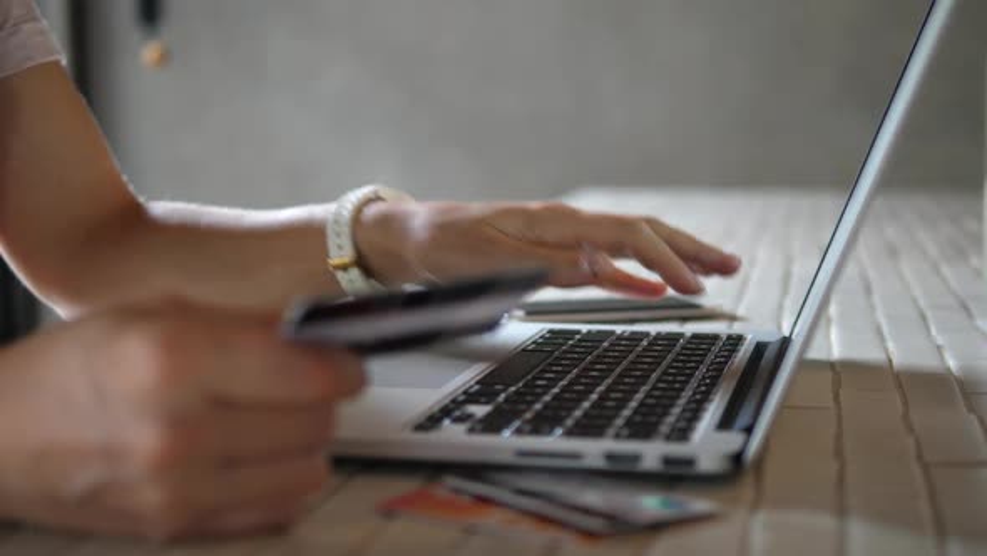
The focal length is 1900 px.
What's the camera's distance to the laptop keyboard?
68.8 cm
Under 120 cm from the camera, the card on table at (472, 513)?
yes
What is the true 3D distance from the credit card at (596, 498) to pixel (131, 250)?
36.4 cm
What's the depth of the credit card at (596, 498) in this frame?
58.0 cm
